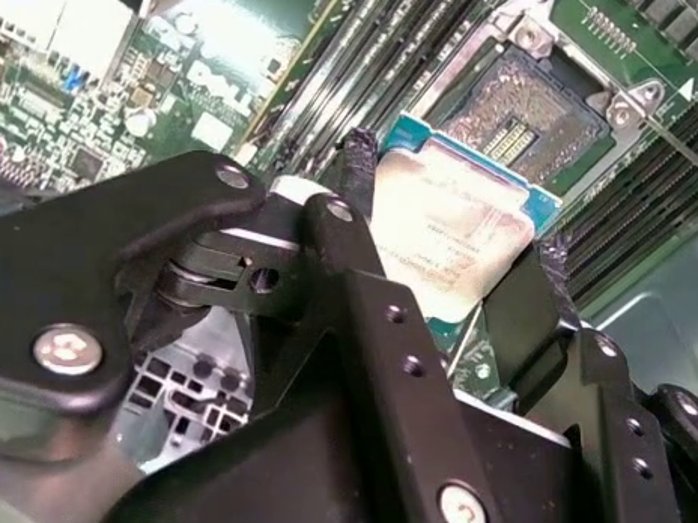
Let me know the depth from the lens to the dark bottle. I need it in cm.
I can't answer that: there isn't a dark bottle in the photo.
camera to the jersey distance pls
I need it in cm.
I can't spot any jersey.
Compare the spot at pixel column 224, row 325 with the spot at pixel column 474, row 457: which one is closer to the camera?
The spot at pixel column 474, row 457.
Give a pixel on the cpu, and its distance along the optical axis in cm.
column 449, row 232, 14.5 centimetres
